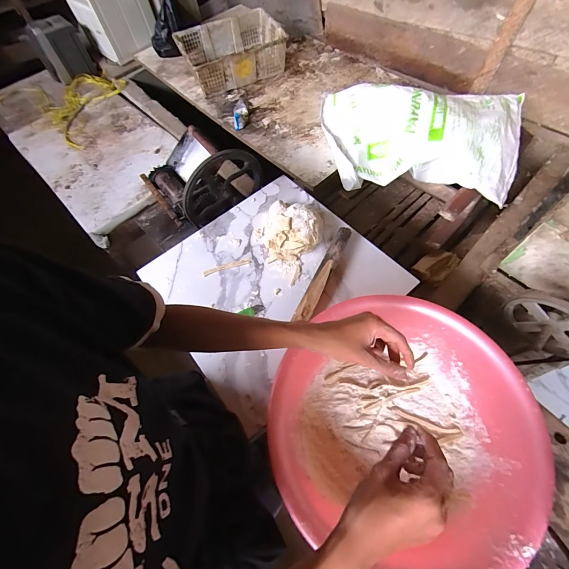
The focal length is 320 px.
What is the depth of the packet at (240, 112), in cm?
135.1
